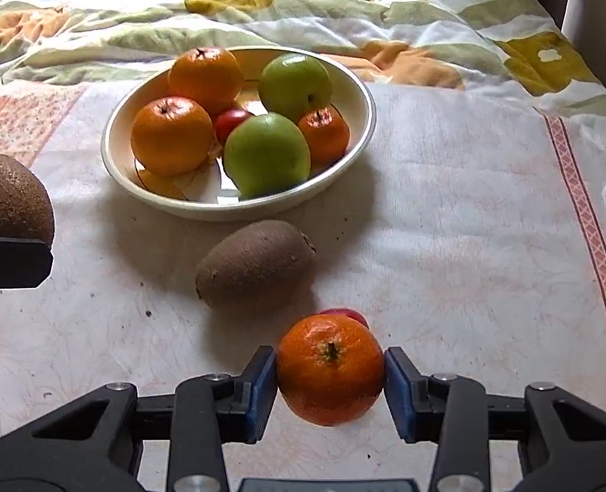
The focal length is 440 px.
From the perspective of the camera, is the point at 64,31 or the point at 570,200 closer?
the point at 570,200

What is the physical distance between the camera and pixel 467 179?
1.020 ft

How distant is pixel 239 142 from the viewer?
261 millimetres

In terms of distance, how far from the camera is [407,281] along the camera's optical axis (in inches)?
10.19

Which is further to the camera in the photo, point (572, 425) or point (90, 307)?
point (90, 307)

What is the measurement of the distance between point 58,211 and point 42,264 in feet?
0.586

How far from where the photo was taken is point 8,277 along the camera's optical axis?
133 mm

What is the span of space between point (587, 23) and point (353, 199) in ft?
3.987

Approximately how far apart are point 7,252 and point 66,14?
111.8 cm

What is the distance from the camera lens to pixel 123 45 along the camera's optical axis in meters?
0.808

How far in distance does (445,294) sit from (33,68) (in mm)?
1004

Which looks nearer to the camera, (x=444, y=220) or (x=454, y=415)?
(x=454, y=415)

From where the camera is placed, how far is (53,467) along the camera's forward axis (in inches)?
2.18

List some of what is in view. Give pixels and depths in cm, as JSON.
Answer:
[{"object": "small mandarin", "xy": [329, 368], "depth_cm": 12.2}, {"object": "cream bowl", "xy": [122, 164], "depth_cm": 29.6}, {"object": "pale printed cloth", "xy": [470, 242], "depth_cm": 27.6}, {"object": "rumpled flowered duvet", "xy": [201, 8], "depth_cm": 89.3}]

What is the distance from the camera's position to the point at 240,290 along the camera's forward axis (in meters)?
0.223

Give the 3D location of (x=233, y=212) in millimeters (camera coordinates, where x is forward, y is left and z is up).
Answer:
(255, 40, 19)

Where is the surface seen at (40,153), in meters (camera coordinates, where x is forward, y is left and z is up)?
(0.348, 0.237, 0.083)

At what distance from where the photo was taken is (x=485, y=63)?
0.706 metres
